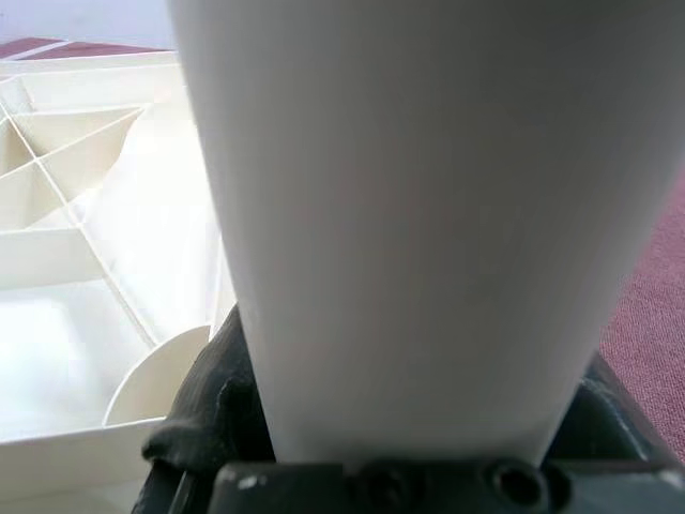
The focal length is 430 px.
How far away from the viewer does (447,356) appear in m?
0.063

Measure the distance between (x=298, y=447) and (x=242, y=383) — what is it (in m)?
0.013

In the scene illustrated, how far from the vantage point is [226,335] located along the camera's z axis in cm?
7.2

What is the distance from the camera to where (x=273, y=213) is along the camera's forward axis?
5.9cm

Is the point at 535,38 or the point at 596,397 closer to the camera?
the point at 535,38

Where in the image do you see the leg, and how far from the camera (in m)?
(429,213), 0.053 m

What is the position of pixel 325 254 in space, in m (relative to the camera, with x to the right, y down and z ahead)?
(-0.002, 0.000, 0.059)

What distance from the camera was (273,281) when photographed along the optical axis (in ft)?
0.213

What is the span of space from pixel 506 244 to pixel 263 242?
0.033 metres

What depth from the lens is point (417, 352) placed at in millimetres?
63

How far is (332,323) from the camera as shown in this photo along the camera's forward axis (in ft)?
0.210

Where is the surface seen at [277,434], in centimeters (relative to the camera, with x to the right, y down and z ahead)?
(-1.0, 2.7, 6.6)

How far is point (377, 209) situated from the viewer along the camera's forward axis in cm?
5.4

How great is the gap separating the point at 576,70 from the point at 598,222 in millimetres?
20

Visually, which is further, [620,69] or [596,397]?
[596,397]

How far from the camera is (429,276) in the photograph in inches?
2.25
